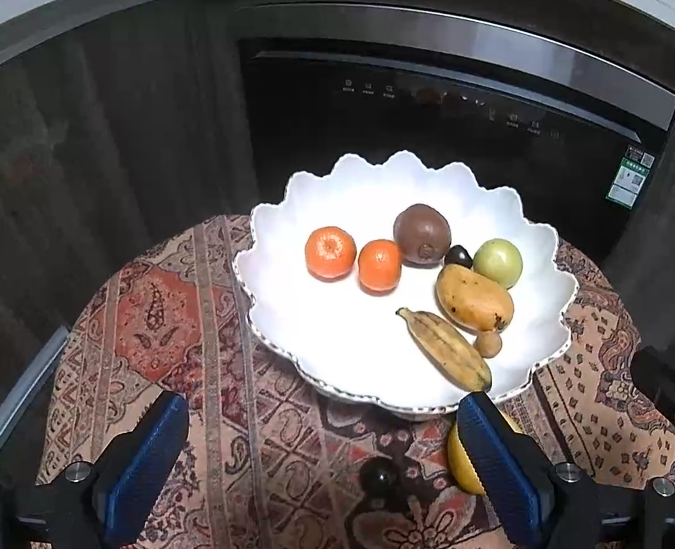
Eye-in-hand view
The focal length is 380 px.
**For this image, determine the depth of the dark grape seen at (379, 480).**
The depth is 220 millimetres.

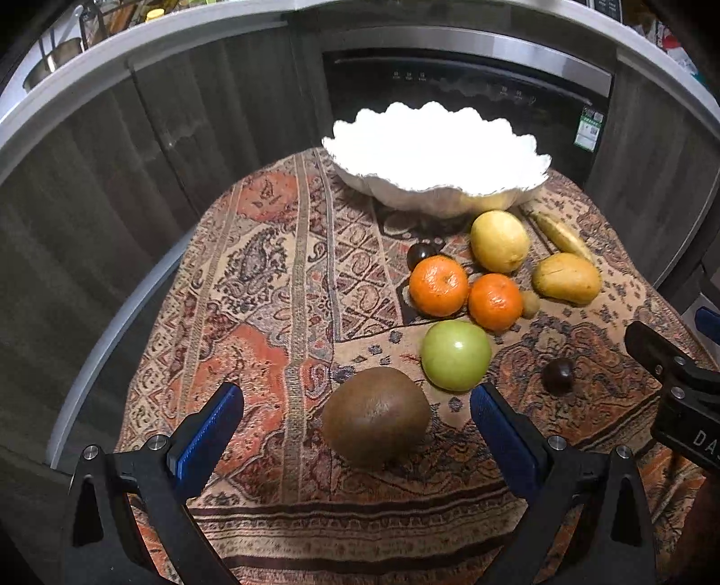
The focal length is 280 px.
**For this image, determine the depth of the empty white bowl seen at (437, 158).**
The depth is 357 millimetres.

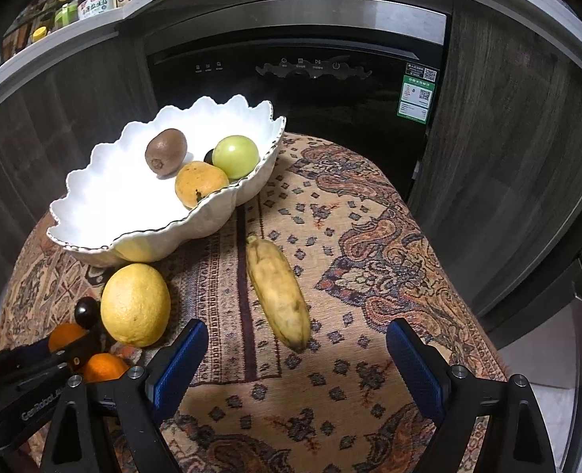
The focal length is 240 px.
**For this image, determine the depth of the spot at (463, 98).**
The depth is 231 millimetres.

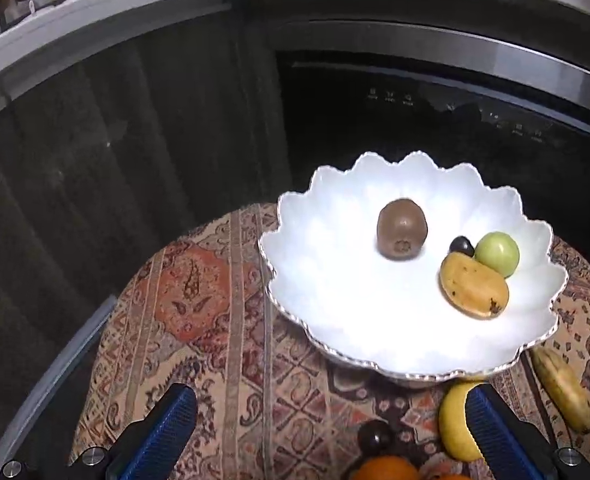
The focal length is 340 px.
**For this image, determine the depth of the dark fruit seen at (375, 436).**
The depth is 206 millimetres.

